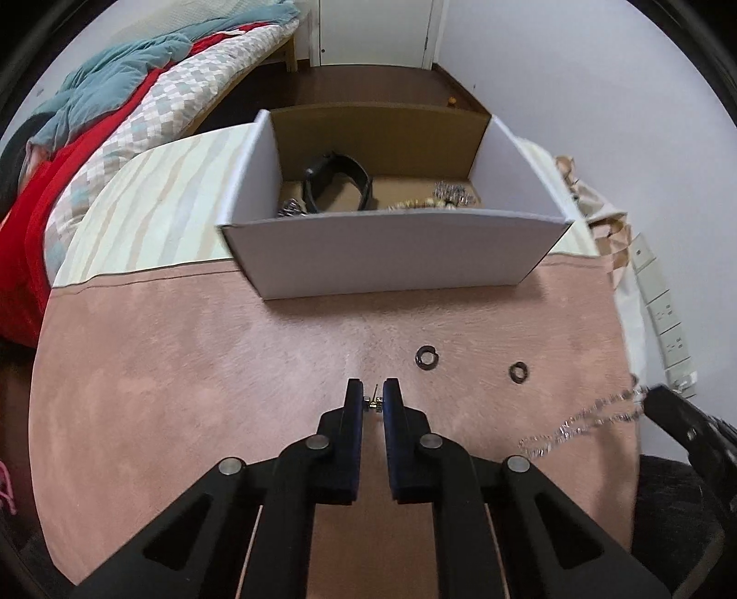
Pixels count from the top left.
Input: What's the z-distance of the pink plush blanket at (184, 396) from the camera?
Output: 136 mm.
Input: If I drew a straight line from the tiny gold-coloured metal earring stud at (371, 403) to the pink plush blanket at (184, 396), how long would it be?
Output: 111 mm.
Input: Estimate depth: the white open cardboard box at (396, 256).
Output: 138 mm.
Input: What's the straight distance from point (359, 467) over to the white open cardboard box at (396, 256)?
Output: 99 mm.
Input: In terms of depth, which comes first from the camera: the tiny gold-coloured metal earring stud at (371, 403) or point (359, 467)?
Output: Point (359, 467).
